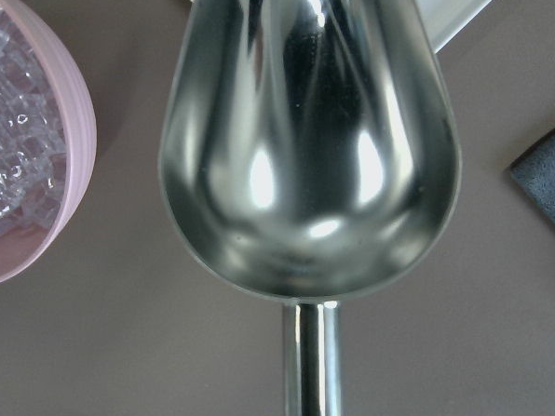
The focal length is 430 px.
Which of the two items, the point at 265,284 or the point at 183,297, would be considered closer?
the point at 265,284

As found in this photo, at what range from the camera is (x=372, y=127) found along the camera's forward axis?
6.11 inches

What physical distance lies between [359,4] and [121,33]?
20.1cm

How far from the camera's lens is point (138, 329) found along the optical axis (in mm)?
381

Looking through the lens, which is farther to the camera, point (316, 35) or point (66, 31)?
point (66, 31)

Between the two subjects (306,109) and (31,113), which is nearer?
(306,109)

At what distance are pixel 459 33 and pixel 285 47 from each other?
0.18 metres

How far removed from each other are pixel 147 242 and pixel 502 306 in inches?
11.42

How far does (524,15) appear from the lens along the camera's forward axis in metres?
0.28

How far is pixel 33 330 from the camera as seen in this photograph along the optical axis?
0.39m

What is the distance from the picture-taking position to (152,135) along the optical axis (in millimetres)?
325

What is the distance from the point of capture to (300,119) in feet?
0.51

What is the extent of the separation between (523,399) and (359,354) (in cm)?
14.6

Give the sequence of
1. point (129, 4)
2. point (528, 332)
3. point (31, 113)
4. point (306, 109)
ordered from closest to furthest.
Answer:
point (306, 109) < point (31, 113) < point (129, 4) < point (528, 332)

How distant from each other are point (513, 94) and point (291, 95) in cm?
20.9

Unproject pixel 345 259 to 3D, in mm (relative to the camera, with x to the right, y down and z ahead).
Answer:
(22, 17, 141)

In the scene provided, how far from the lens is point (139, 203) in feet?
1.13

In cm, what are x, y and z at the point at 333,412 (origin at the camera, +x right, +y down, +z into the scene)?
(1.6, 5.8, 12.1)

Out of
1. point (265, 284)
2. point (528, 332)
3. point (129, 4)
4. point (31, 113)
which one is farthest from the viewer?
point (528, 332)

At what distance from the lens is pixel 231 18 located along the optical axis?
16.1 cm

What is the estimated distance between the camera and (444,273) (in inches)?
13.34

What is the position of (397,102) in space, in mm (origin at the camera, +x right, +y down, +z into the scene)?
(44, -39, 160)

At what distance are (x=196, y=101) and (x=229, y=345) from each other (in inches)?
10.86
